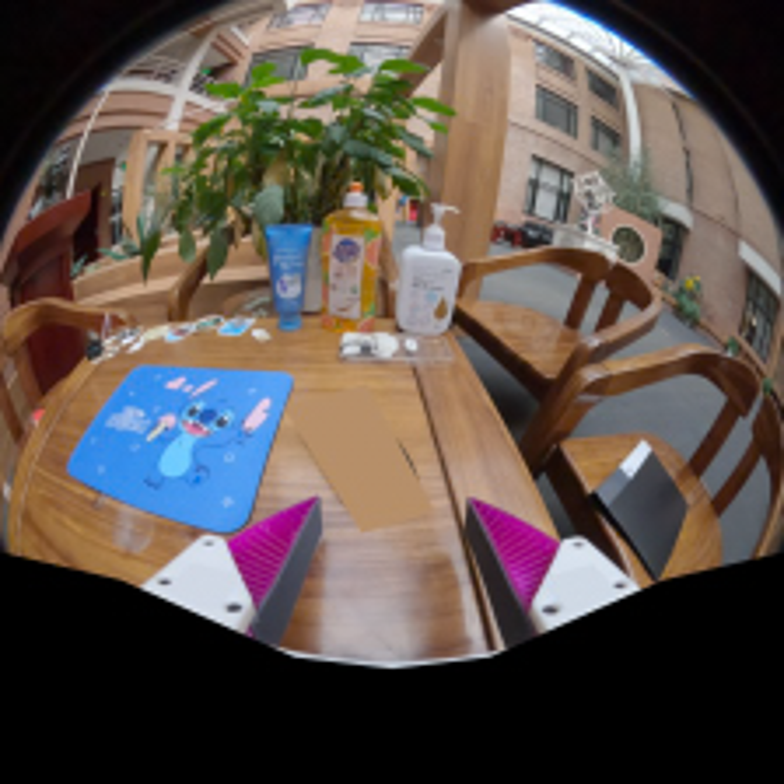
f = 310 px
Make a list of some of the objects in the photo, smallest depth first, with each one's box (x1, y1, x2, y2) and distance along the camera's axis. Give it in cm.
- small white plastic object: [140, 536, 256, 634]; 7.0 cm
- small white plastic object: [528, 536, 640, 634]; 7.1 cm
- blue mouse pad: [66, 368, 294, 532]; 24.0 cm
- brown cardboard sheet: [290, 388, 430, 532]; 28.3 cm
- yellow dish soap bottle: [322, 182, 382, 332]; 36.6 cm
- blue squeeze tube: [266, 224, 312, 332]; 37.2 cm
- white pump bottle: [396, 203, 462, 336]; 40.7 cm
- sticker: [144, 326, 168, 343]; 40.8 cm
- sticker: [164, 322, 192, 343]; 41.1 cm
- sticker: [217, 318, 256, 336]; 44.1 cm
- wooden chair: [455, 245, 662, 402]; 86.5 cm

